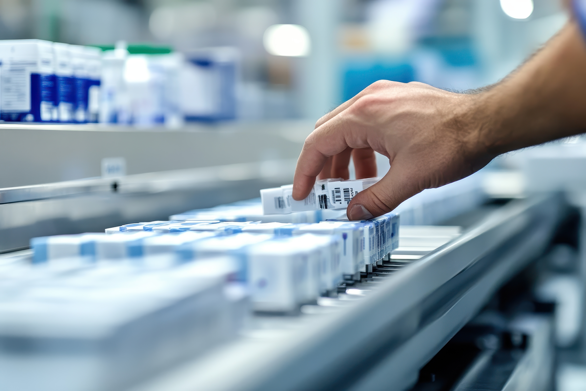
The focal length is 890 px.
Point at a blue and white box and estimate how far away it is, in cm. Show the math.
Position in the image: (64, 82)
Edge pixels: (62, 43), (65, 122)
Apparent size = √((65 - 62)² + (122 - 43)²) = 79 px
Physical size ≈ 12.0 cm
Distance from the camera = focal length · physical size / apparent size = 890 · 12.0 / 79 = 135.2 cm
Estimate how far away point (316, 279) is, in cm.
94.0
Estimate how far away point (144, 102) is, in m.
1.646
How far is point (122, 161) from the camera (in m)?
1.499
